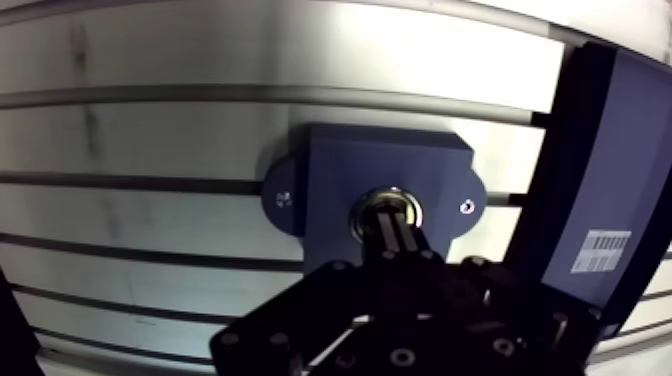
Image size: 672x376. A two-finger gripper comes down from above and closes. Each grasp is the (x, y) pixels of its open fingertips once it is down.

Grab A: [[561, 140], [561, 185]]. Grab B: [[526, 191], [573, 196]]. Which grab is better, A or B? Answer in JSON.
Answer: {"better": "B", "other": "too_narrow"}

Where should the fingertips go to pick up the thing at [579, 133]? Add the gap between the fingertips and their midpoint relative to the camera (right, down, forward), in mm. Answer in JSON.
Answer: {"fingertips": [[529, 146], [590, 173]], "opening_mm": 52, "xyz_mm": [133, -17, 182]}

